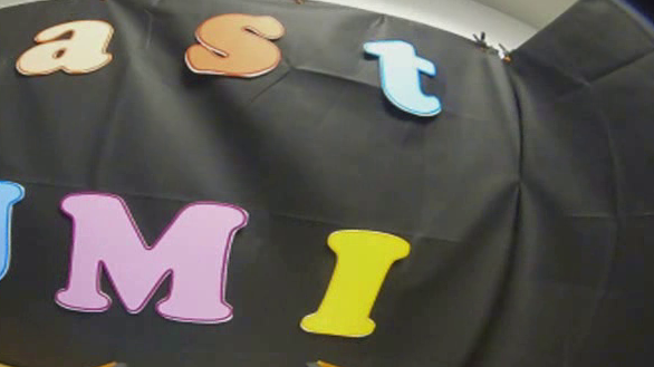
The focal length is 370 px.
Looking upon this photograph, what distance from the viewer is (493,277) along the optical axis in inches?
29.26

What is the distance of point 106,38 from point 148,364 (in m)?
0.769

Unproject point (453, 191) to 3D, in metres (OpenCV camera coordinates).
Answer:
(0.275, 0.011, 0.737)

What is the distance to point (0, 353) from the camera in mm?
430

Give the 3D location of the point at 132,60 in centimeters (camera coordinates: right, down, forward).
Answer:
(-35.6, -28.9, 58.7)

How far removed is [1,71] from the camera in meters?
0.487

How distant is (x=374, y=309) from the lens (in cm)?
66.1

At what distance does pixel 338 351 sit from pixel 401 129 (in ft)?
1.692

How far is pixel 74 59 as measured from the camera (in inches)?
21.94

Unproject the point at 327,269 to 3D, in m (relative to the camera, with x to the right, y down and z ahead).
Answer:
(0.005, 0.179, 0.649)

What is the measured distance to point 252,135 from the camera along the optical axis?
63.3 centimetres

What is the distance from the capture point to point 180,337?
56.5 centimetres

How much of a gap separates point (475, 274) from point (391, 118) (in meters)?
0.415

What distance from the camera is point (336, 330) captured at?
63.6 centimetres

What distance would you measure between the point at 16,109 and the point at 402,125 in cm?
79.4

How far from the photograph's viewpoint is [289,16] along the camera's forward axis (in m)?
0.699

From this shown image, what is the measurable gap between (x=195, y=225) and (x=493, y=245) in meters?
0.644

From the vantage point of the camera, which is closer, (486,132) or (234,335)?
(234,335)

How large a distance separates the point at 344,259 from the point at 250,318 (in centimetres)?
21.5

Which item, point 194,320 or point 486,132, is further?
point 486,132
